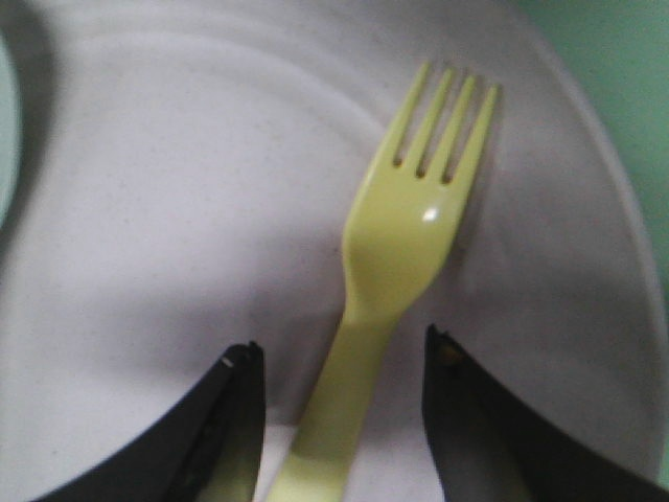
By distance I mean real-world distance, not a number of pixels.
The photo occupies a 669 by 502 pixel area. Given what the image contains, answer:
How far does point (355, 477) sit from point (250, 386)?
0.185 ft

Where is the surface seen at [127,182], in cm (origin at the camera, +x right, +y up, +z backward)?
(-5.1, 1.4, -12.8)

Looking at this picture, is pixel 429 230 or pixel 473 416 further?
pixel 429 230

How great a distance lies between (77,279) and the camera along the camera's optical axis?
133mm

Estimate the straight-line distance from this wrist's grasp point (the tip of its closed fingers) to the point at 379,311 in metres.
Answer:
0.02

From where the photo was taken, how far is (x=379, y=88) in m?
0.12

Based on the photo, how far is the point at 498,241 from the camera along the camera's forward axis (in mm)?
123

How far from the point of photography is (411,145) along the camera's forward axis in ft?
0.39

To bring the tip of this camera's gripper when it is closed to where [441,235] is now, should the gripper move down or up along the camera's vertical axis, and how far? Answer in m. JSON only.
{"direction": "up", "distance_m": 0.033}

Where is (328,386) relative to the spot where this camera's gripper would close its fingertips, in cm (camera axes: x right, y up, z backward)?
(-0.4, -0.4, -1.1)

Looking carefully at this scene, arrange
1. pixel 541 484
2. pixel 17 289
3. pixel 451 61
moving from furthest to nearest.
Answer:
1. pixel 17 289
2. pixel 451 61
3. pixel 541 484

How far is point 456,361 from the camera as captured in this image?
0.10 meters

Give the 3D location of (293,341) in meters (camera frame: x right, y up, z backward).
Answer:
(-0.010, -0.026, -0.133)

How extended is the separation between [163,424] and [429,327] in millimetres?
71

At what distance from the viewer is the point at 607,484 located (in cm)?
6.2

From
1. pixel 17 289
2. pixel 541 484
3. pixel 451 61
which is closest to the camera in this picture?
pixel 541 484

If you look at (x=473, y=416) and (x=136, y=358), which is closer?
(x=473, y=416)

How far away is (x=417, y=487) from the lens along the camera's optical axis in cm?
13.8

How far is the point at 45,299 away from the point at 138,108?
0.06m

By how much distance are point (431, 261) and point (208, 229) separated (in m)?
0.06

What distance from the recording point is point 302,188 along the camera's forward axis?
12.7 cm

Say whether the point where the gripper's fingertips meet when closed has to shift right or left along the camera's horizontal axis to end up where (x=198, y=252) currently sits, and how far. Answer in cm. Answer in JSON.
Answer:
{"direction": "left", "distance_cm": 3.7}

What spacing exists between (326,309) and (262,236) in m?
0.02

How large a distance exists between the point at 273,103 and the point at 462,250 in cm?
5.8

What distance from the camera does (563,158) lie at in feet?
0.36

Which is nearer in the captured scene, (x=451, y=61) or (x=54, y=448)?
(x=451, y=61)

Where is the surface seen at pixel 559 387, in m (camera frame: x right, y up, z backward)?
(0.054, -0.035, -0.122)
